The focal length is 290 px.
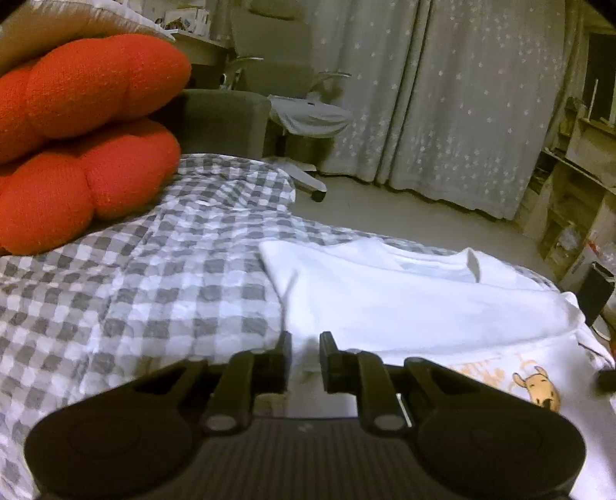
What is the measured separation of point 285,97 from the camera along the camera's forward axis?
51.26 inches

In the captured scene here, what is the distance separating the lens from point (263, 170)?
48.3cm

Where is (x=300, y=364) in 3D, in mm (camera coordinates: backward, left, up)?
(-167, 3, -55)

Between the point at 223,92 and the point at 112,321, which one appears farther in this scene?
the point at 223,92

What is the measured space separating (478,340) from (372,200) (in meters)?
1.430

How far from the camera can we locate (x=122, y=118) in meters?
0.264

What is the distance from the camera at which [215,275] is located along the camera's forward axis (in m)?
0.221

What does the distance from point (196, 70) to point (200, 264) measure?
1.615 meters

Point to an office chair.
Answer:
(300, 96)

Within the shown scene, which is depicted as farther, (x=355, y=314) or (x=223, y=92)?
(x=223, y=92)

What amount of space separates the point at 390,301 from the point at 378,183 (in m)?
1.695

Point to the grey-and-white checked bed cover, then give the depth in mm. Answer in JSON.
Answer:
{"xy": [154, 277], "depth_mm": 208}

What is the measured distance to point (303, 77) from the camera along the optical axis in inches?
50.56

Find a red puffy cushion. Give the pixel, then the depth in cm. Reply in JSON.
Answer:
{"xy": [90, 139], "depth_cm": 24.1}

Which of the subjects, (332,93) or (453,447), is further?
(332,93)

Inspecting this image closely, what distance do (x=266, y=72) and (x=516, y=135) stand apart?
1.633 metres

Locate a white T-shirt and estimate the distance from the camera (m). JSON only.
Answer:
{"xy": [404, 304], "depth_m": 0.237}

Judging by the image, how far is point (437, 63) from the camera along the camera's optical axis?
122.6 cm

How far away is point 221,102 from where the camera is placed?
16.81 inches

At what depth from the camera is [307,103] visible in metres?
1.109

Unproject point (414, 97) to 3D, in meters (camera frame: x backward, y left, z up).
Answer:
(-1.364, -0.637, 1.009)
